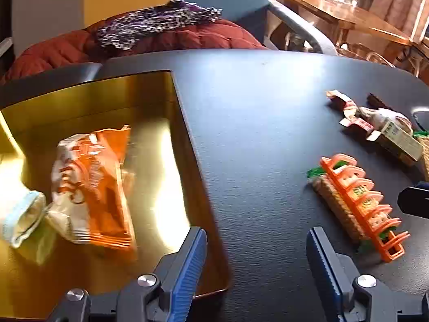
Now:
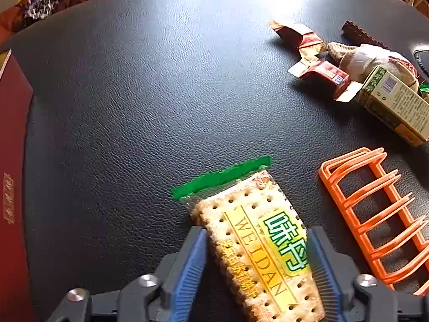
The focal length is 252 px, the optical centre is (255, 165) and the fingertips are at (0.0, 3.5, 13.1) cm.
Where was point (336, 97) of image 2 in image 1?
[367, 138]
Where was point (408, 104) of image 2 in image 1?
[406, 141]
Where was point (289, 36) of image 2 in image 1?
[338, 102]
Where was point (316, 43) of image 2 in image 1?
[353, 107]
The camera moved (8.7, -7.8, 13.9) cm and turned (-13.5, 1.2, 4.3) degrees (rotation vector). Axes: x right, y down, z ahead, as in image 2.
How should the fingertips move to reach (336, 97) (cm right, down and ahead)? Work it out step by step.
In image 1: (367, 138)
Lens distortion: large, but it mostly cancels out here
Without the rotation = (367, 138) rotated by (13.5, -1.2, -4.3) degrees = (362, 67)
Shift in y = 67 - 97 = -30 px
Pixels from centre = 67 - 165 = -98 px
Depth = (focal length * move down - pixels from centre * move ahead) / shift = (252 * (-7.8) - (-98) * 13.9) / (-30) = (-1965.6 - (-1362.2)) / (-30) = -603.4 / (-30) = 20.1 cm
Right of the camera ≈ 6.8 cm
Down from the camera ≈ -5.7 cm
Offset = (right, down, depth) - fingertips = (6.8, -5.7, 20.1) - (0.0, 3.5, 13.1) = (6.8, -9.2, 7.0) cm
Between the fingers? no
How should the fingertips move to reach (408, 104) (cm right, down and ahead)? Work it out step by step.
In image 1: (406, 141)
Lens distortion: large, but it mostly cancels out here
Without the rotation = (406, 141) rotated by (13.5, -1.2, -4.3) degrees = (403, 67)
Shift in y = 67 - 104 = -37 px
Pixels from centre = 67 - 165 = -98 px
Depth = (focal length * move down - pixels from centre * move ahead) / shift = (252 * (-7.8) - (-98) * 13.9) / (-37) = (-1965.6 - (-1362.2)) / (-37) = -603.4 / (-37) = 16.3 cm
Right of the camera ≈ 11.8 cm
Down from the camera ≈ -4.7 cm
Offset = (right, down, depth) - fingertips = (11.8, -4.7, 16.3) - (0.0, 3.5, 13.1) = (11.8, -8.2, 3.2) cm
Between the fingers? no
